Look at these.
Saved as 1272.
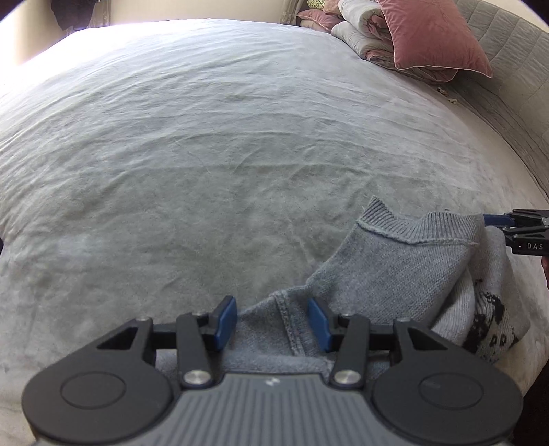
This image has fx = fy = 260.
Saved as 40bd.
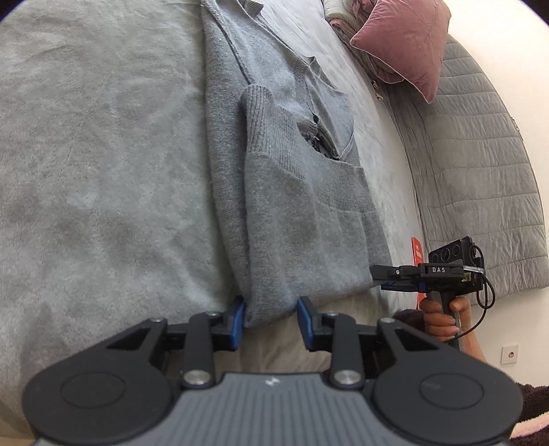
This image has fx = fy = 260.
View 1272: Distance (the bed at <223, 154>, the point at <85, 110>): 25 centimeters.
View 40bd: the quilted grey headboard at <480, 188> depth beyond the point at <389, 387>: 71 centimeters.
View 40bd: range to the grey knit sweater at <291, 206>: 18 centimeters.
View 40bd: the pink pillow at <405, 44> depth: 63 centimeters.
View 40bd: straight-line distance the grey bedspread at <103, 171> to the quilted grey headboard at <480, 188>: 114 centimeters.
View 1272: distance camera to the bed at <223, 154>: 24 centimeters.
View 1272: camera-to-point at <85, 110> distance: 27 centimeters.
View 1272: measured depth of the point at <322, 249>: 20 centimeters.
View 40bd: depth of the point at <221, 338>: 9 centimeters.
